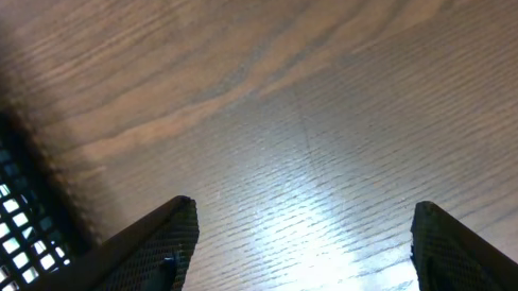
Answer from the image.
Q: How much does the wrist need to advance for the fingertips to be even with the black basket near (x=26, y=240), in inches?
A: 4.2 inches
Q: how far left right up down to get on the black basket near (x=26, y=240)
Give it in inches.
A: Left 7.8 inches, then down 4.8 inches
